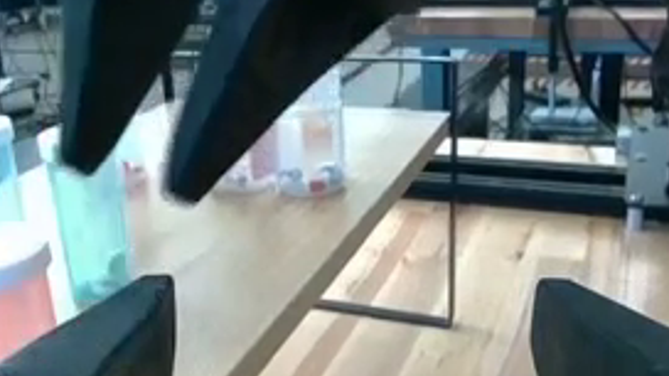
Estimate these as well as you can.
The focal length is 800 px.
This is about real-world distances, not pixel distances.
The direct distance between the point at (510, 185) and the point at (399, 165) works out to 13.2 in.
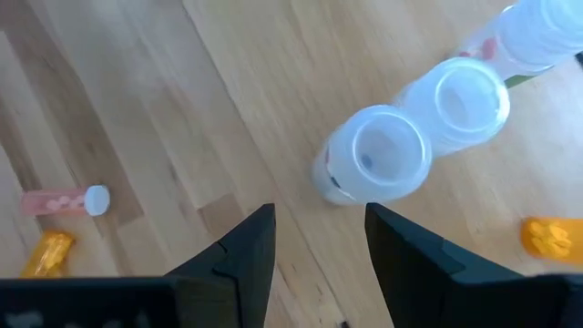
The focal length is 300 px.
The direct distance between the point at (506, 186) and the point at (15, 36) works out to 17.1 in.
